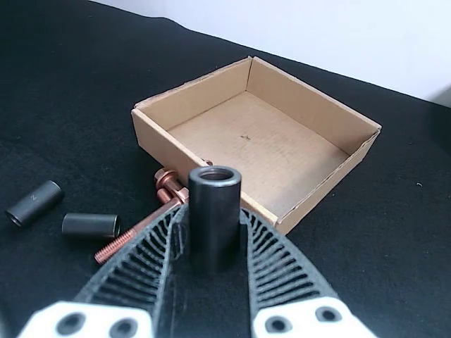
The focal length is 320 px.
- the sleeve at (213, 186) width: 0.018 meters
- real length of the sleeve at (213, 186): 0.040 meters
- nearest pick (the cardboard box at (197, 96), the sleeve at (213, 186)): the sleeve
